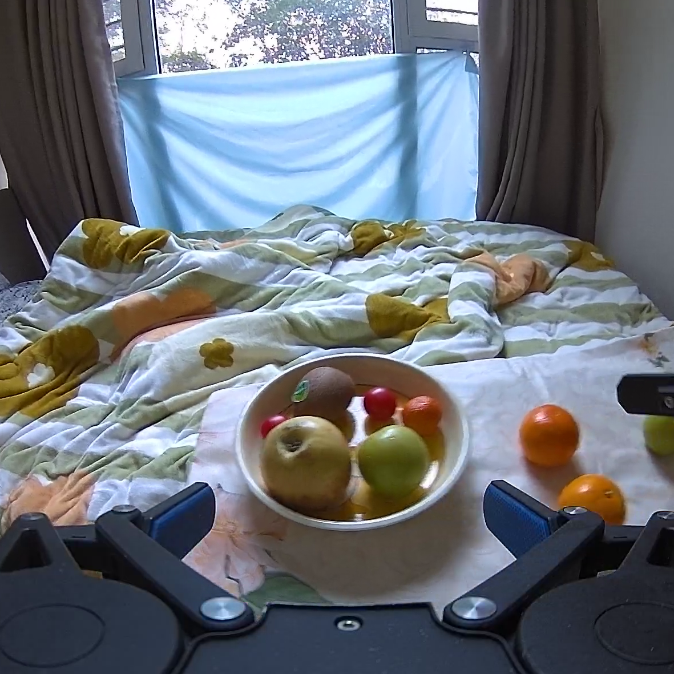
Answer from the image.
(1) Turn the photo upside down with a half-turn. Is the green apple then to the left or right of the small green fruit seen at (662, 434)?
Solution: right
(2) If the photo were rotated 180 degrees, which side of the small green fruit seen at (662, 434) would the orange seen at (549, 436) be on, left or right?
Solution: right
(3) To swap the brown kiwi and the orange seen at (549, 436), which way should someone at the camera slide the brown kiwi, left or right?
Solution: right
